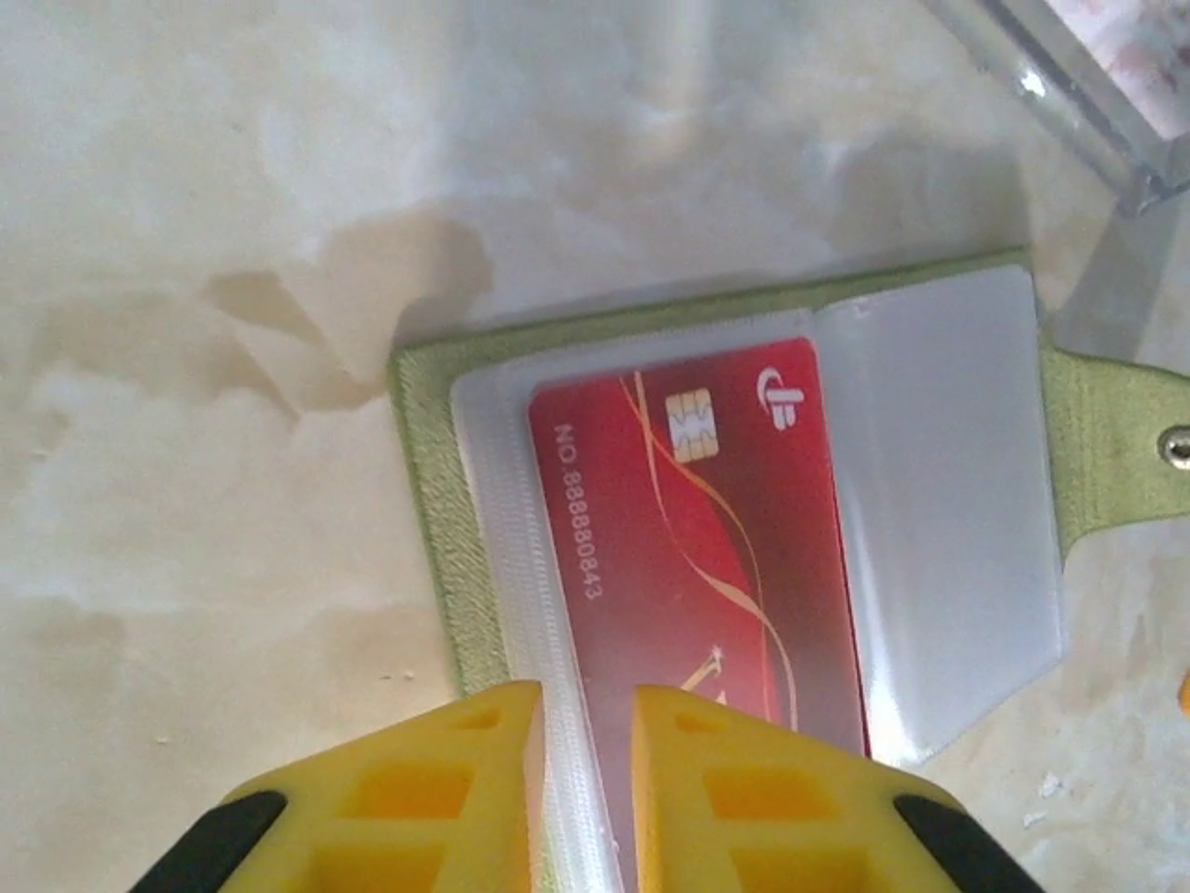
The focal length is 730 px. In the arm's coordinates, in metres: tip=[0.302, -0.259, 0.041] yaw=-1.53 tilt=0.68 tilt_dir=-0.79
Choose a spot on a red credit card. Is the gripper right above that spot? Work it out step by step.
Red credit card: at (688, 482)
Spot straight below the gripper: (521, 676)
Gap right in the image ~ 0.026 m
Gap up in the image ~ 0.029 m
Image right, in the arm's axes = (cos(yaw), sin(yaw)) = (cos(-1.53), sin(-1.53)) = (0.041, -0.999)
Image up, in the arm's axes = (-sin(yaw), cos(yaw)) = (0.999, 0.041)
Move = gap right * image right + gap up * image up = 0.026 * (0.041, -0.999) + 0.029 * (0.999, 0.041) = (0.030, -0.025) m
New position = tip + move = (0.302, -0.259) + (0.030, -0.025) = (0.332, -0.284) m
Length of the move = sqrt(0.030**2 + (-0.025)**2) = 0.039 m
Lined up (within 0.02 m)? 0.039 >= 0.02, so no
